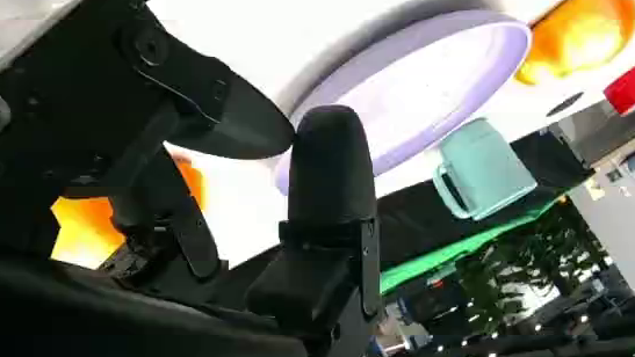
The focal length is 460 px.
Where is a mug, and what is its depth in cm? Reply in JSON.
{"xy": [481, 165], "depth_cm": 48.9}
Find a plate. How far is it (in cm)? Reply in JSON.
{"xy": [428, 73], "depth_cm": 31.6}
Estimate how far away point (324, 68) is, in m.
0.251
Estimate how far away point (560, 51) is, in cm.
32.9
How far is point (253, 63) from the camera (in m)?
0.218
